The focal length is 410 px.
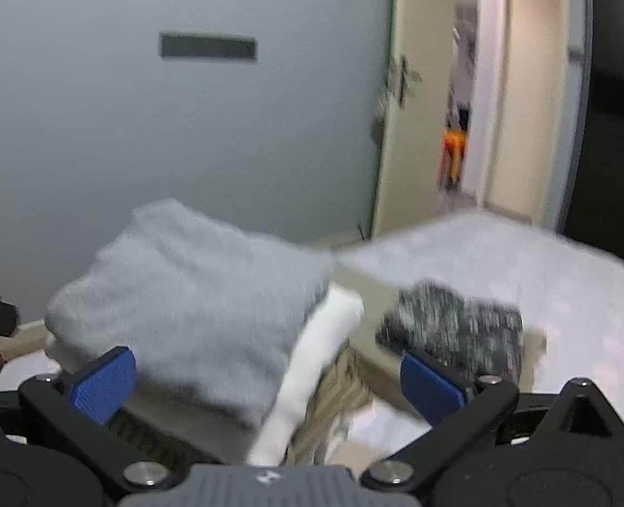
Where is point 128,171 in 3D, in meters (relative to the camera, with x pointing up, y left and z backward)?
(0.288, 0.633, -1.334)

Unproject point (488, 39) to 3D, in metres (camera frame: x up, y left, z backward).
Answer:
(1.784, -1.533, -2.978)

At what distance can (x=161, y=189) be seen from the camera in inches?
57.09

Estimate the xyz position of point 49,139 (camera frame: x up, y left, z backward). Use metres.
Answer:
(0.366, 0.822, -1.100)

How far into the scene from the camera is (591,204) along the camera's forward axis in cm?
195.3

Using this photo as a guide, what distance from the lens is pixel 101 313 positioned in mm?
272

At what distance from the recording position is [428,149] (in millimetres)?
2358

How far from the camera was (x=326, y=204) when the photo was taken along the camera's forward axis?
6.802ft

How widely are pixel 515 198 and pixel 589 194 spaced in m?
1.251

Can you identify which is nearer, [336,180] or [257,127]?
[257,127]

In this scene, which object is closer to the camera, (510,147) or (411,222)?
(411,222)

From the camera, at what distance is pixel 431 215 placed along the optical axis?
267.6 centimetres

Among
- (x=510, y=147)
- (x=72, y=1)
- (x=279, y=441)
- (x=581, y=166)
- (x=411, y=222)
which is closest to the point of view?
(x=279, y=441)

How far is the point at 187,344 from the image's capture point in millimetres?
249

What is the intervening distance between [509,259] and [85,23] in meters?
1.486

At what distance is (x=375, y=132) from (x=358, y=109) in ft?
0.657

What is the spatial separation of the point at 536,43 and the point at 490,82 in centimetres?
55.3

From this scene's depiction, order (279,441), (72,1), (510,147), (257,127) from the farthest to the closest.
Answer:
(510,147) > (257,127) > (72,1) > (279,441)

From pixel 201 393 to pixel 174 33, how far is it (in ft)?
4.532

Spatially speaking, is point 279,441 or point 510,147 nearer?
point 279,441

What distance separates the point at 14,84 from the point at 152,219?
106.3 centimetres

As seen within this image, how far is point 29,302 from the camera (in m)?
1.235

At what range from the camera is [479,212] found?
1.548 m
